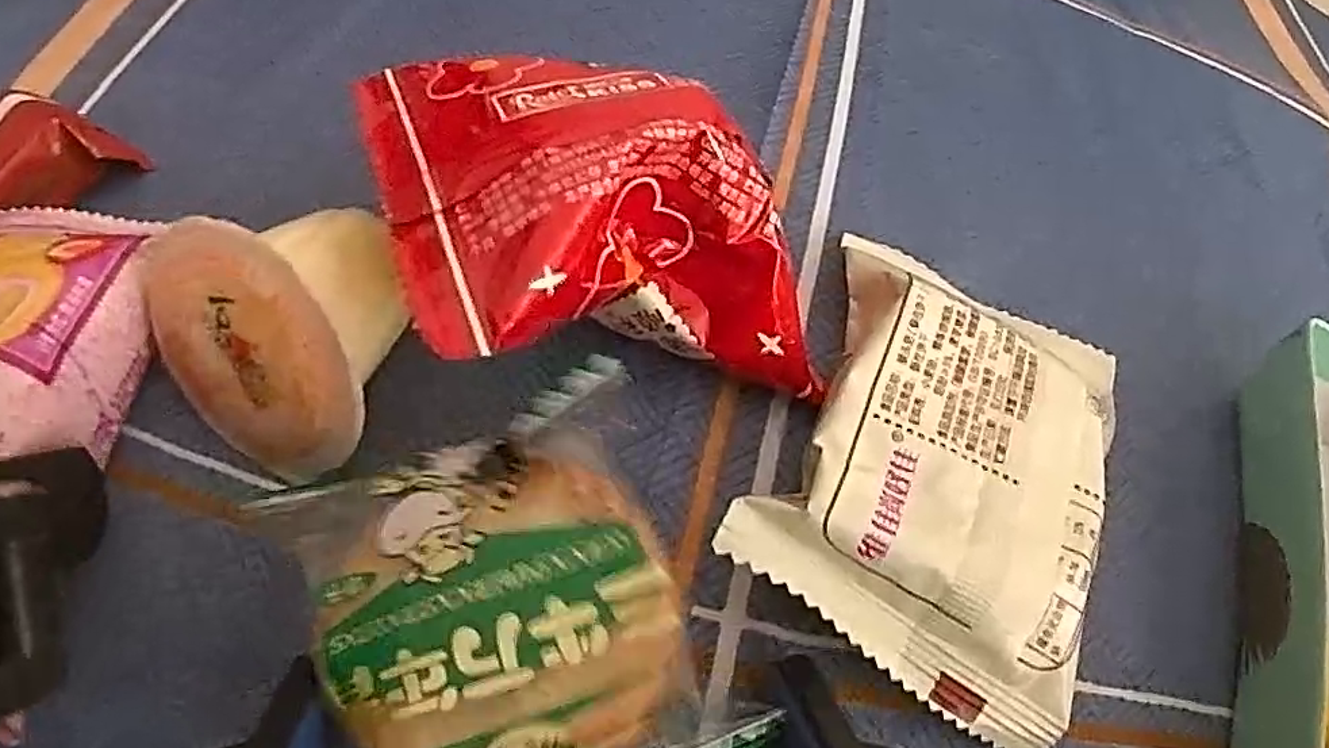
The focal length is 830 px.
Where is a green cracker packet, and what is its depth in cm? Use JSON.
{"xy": [503, 649], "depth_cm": 10.1}
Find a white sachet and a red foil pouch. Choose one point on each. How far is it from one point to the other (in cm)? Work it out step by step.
White sachet: pixel (949, 501), depth ≈ 11.6 cm
Red foil pouch: pixel (584, 210), depth ≈ 10.8 cm
Difference across the image ≈ 6.9 cm
Depth difference = 11.6 − 10.8 = 0.8 cm
Distance = √(difference across the image² + depth difference²) = √(6.9² + 0.8²) = 6.9 cm
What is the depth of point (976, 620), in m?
0.11
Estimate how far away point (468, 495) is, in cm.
11.2
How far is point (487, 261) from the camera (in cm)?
10.8
